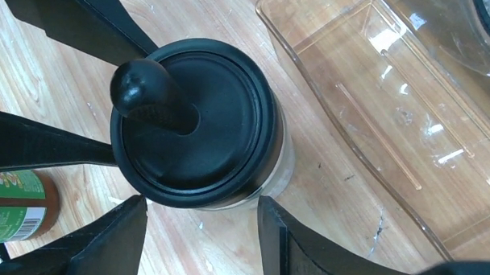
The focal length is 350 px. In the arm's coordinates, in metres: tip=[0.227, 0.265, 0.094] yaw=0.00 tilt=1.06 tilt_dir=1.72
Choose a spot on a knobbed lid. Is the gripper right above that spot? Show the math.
Knobbed lid: pixel (197, 164)
Going straight down, the gripper lands at: (200, 204)
Gap right in the picture ≈ 0.010 m
Gap up in the picture ≈ 0.011 m
Picture right, in the arm's axes = (cos(yaw), sin(yaw)) = (cos(0.00), sin(0.00)) = (1.000, 0.000)
Picture up, in the arm's axes = (-sin(yaw), cos(yaw)) = (0.000, 1.000)
Move = gap right × picture right + gap up × picture up = 0.010 × (1.000, 0.000) + 0.011 × (0.000, 1.000) = (0.010, 0.011) m
New position = tip + move = (0.227, 0.265) + (0.010, 0.011) = (0.237, 0.276) m
Length of the move = √(0.010² + 0.011²) = 0.015 m
Lined up (within 0.02 m)? 0.015 < 0.02, so yes
